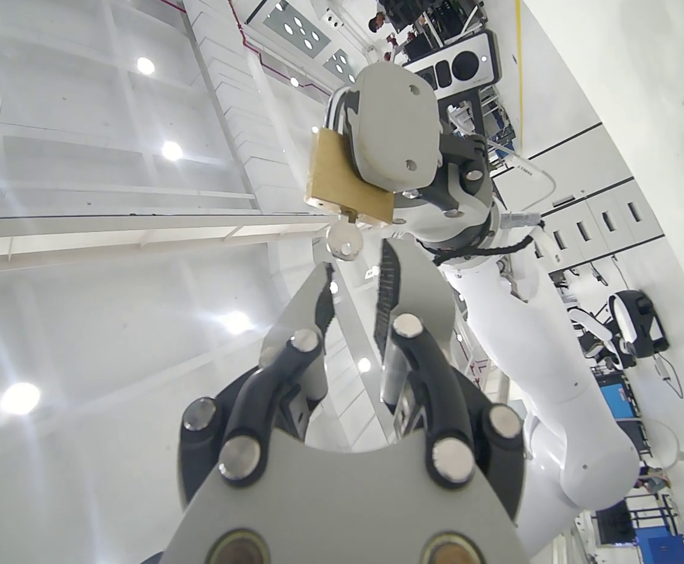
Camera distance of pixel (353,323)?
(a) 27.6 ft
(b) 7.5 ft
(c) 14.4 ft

c

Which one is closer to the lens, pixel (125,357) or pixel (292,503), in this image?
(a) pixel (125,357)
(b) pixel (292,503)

b

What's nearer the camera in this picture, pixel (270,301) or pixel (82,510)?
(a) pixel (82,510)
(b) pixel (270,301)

a

